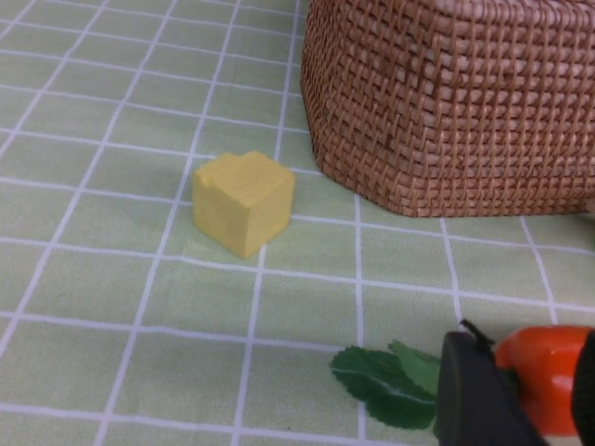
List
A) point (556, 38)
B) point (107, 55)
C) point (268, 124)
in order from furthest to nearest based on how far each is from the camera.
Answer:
1. point (107, 55)
2. point (268, 124)
3. point (556, 38)

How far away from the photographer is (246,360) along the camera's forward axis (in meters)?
0.23

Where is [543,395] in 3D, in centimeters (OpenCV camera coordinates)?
(8.7, 6.1, 19.7)

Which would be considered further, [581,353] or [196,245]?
[196,245]

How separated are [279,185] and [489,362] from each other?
16.8 cm

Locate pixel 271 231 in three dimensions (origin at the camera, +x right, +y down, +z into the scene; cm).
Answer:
(-1.2, 0.4, 27.2)

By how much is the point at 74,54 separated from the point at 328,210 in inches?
8.06

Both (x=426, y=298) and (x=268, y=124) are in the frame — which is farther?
(x=268, y=124)

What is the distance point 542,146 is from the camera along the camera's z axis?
0.921 feet

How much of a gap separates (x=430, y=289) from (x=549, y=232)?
0.301ft

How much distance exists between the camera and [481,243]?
297 millimetres

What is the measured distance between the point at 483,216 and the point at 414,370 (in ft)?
0.42

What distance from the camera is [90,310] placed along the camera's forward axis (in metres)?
0.24

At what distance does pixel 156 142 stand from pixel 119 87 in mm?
58

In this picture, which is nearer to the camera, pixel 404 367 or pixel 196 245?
pixel 404 367

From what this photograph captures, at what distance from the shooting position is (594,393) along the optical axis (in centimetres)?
10.1

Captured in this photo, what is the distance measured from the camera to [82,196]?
28.1 centimetres

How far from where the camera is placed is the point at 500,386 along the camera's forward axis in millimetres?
91

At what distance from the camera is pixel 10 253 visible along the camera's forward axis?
0.25 meters

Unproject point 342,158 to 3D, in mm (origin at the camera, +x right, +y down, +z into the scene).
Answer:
(24, -35, 302)

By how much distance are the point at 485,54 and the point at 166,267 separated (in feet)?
0.56

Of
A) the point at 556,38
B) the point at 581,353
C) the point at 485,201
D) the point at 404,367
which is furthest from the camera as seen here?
the point at 485,201

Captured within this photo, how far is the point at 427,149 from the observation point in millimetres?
273
